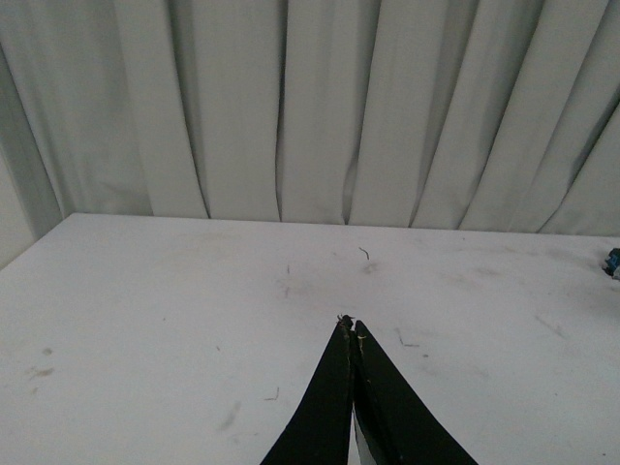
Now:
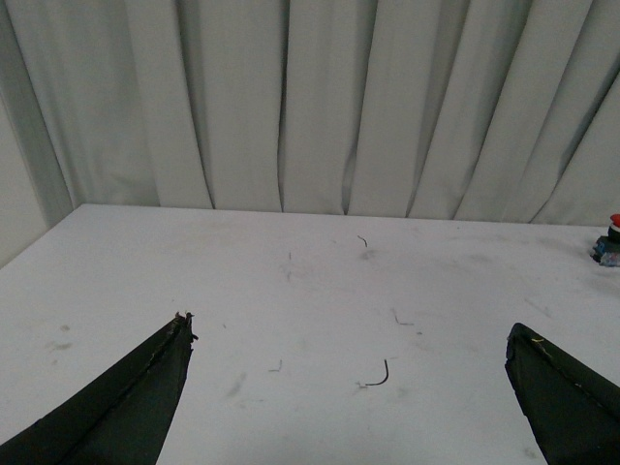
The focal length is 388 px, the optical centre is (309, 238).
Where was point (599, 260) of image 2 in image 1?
[611, 273]
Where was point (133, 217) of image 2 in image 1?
[124, 227]
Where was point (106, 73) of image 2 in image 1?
[94, 77]
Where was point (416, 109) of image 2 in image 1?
[420, 116]
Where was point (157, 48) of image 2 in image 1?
[147, 52]
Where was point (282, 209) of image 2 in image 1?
[280, 219]
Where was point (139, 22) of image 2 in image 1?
[127, 24]
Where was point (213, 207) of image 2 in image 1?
[208, 217]
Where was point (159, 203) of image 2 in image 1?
[152, 213]
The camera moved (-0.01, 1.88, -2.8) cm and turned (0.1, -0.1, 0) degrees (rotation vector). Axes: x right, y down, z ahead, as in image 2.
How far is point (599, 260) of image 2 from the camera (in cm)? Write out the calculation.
In image 1: (611, 273)
Lens distortion: small
Without the rotation = (611, 273) rotated by (-0.1, 0.1, 0) degrees = (612, 274)
Disparity in y = 274 - 260 = 14 px
Pixels from centre = 274 - 238 = 36 px
Depth = (focal length * move down - pixels from centre * move ahead) / disparity = (388 * 1.88 - 36 * (-2.8)) / 14 = (729.44 - (-100.8)) / 14 = 830.24 / 14 = 59.3 cm
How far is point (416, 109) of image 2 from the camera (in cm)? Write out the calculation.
In image 1: (420, 116)
Lens distortion: small
Without the rotation = (420, 116) rotated by (-0.1, 0.1, 0) degrees = (421, 117)
Disparity in y = 117 - 109 = 8 px, too small to triangulate
Estimated depth ≈ 56.5 cm
